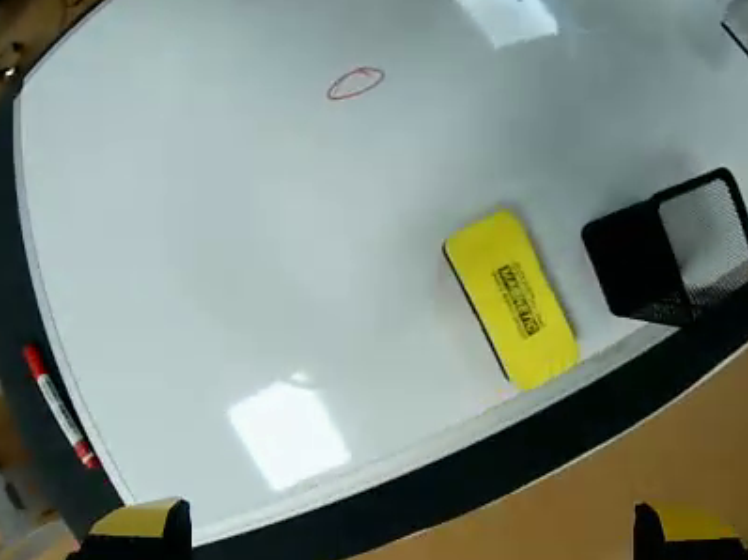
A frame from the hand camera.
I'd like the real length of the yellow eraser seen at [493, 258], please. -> around 10.8 centimetres
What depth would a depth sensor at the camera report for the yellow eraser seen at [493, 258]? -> around 23.5 centimetres
